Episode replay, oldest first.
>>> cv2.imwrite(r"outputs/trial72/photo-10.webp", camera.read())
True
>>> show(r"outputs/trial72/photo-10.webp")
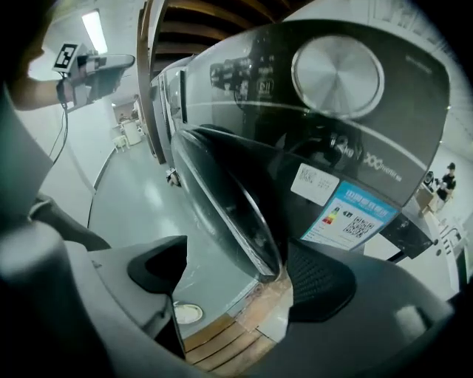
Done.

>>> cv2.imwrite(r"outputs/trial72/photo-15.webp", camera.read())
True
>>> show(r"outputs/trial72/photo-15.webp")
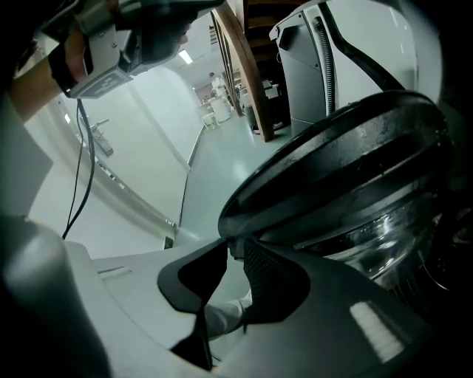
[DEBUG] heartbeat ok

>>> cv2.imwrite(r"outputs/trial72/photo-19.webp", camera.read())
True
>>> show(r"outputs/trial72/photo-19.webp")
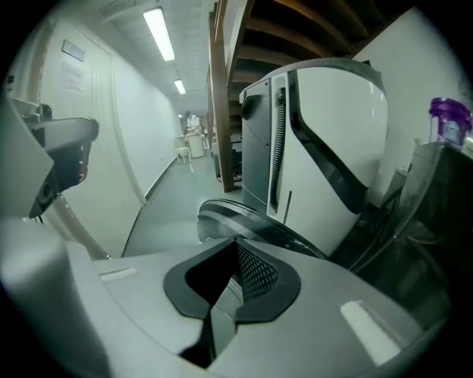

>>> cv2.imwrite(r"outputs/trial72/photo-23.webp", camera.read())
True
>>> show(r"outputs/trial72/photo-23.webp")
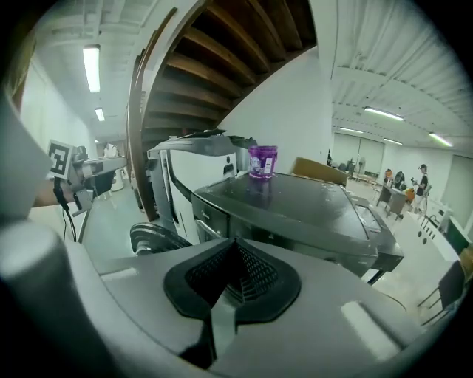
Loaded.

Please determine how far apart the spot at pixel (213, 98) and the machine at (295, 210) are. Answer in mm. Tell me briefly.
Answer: Looks like 1663 millimeters.
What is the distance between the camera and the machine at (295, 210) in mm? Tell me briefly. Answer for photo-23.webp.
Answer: Depth: 296 millimeters.
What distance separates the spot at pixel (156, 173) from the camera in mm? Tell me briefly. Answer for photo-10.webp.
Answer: About 1359 millimeters.
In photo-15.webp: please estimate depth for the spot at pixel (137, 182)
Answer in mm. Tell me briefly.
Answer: Looks like 699 millimeters.
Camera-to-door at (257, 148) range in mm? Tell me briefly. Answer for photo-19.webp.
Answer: Estimated at 512 millimeters.
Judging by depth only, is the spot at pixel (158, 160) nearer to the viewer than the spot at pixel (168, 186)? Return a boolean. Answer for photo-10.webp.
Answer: False
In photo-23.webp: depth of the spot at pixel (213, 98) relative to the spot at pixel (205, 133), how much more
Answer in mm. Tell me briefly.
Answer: 566 millimeters behind.
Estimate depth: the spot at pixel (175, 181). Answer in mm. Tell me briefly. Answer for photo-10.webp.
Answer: Its depth is about 1123 millimeters.
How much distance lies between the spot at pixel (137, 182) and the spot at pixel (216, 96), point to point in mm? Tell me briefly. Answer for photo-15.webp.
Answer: Roughly 3325 millimeters.
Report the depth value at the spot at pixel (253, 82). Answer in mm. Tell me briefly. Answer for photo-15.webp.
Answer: Around 910 millimeters.
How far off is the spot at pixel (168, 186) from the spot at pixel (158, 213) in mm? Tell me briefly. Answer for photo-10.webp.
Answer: Around 362 millimeters, point to point.
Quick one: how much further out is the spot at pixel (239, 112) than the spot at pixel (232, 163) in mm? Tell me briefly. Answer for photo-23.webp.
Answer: 718 millimeters behind.
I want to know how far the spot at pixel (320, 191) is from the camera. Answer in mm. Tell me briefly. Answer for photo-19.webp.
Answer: Looks like 307 millimeters.
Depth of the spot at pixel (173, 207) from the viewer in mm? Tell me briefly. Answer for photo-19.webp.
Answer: I'd say 1307 millimeters.
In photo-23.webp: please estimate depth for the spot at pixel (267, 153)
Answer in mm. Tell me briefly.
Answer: Around 544 millimeters.
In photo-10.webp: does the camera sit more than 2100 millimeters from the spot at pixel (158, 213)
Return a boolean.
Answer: False
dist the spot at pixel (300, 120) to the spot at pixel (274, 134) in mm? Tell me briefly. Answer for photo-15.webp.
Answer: Best guess: 802 millimeters.
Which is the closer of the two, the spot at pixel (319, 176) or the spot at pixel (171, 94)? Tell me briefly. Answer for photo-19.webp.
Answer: Looks like the spot at pixel (319, 176).
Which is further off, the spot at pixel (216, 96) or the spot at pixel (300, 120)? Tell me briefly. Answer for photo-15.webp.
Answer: That's the spot at pixel (216, 96).
